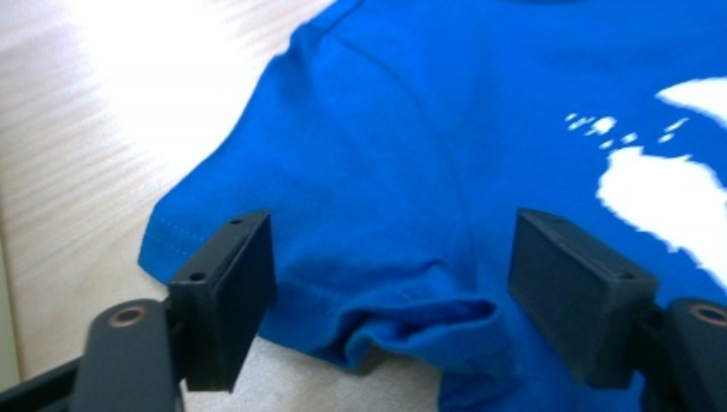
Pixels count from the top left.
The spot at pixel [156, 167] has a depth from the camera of 14.5 centimetres.
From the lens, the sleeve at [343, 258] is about 9.7 centimetres away.
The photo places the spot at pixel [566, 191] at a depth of 10.3 centimetres.
